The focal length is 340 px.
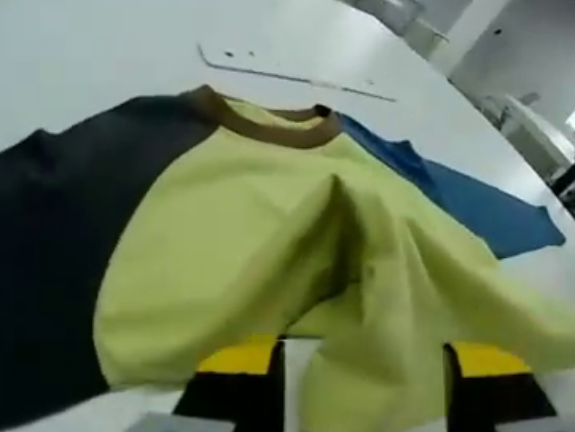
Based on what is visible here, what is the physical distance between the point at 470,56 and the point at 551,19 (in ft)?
4.889

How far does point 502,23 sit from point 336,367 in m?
5.572

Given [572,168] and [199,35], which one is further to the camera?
[572,168]

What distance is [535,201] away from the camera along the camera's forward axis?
0.489 meters

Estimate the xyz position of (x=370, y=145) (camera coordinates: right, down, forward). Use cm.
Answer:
(7.9, -6.8, 31.4)

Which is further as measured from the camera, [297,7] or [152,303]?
[297,7]

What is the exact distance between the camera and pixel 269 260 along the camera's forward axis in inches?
6.10

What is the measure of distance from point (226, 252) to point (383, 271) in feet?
0.259

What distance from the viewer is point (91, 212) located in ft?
0.499

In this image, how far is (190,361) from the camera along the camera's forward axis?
12.4 centimetres

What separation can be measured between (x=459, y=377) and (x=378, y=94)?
43.3cm

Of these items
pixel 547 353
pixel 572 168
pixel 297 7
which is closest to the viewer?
pixel 547 353

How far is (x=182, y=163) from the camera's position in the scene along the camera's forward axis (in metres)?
0.200

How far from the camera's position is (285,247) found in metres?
0.158

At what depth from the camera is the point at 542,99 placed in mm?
3473

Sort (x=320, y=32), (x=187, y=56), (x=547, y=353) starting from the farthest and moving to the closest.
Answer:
1. (x=320, y=32)
2. (x=187, y=56)
3. (x=547, y=353)

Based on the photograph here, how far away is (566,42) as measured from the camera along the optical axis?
9.831ft

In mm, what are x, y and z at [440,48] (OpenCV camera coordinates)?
(1830, -2118, 3513)

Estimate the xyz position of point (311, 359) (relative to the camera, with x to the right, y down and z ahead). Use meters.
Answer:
(0.009, 0.070, 0.155)

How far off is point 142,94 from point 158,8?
0.680 feet

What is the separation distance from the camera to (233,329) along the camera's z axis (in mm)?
138

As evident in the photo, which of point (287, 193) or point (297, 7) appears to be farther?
point (297, 7)

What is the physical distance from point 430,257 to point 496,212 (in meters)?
0.261
